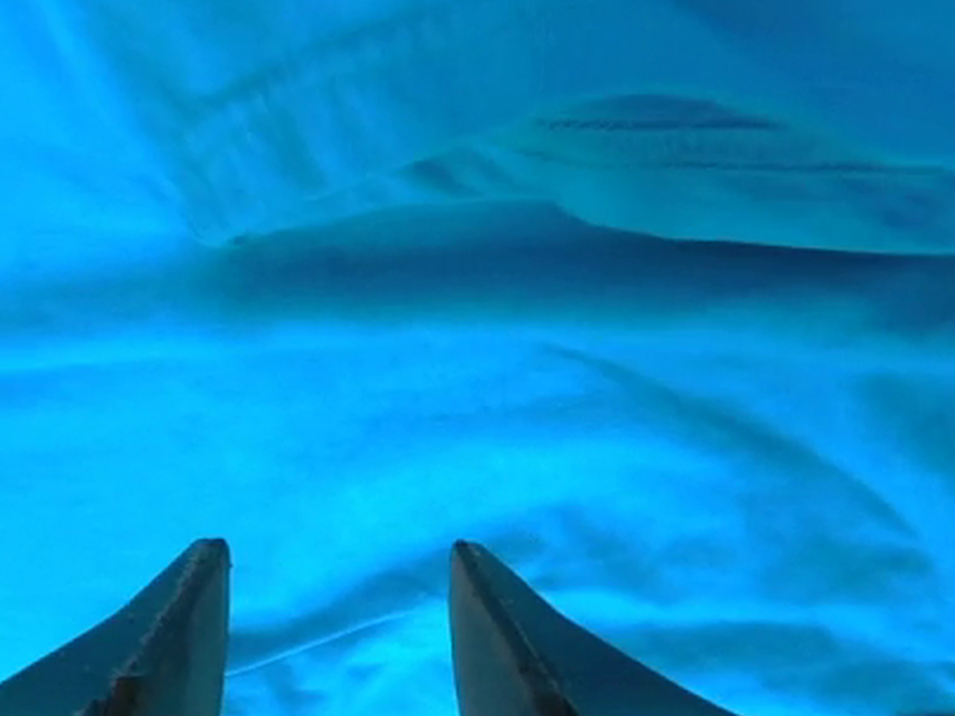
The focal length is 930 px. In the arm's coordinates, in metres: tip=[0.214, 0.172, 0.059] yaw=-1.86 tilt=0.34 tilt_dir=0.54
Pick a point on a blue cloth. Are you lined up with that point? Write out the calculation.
Blue cloth: at (613, 223)
Going straight down, the gripper lands at: (401, 393)
Error right in the picture ~ 0.036 m
Error up in the picture ~ 0.040 m
Picture right, in the arm's axes = (cos(yaw), sin(yaw)) = (cos(-1.86), sin(-1.86)) = (-0.285, -0.958)
Picture up, in the arm's axes = (-sin(yaw), cos(yaw)) = (0.958, -0.285)
Move = error right * picture right + error up * picture up = 0.036 * (-0.285, -0.958) + 0.040 * (0.958, -0.285) = (0.028, -0.046) m
New position = tip + move = (0.214, 0.172) + (0.028, -0.046) = (0.242, 0.126) m
Distance to move = sqrt(0.028**2 + (-0.046)**2) = 0.054 m
Lined up (within 0.02 m)? 0.054 >= 0.02, so no
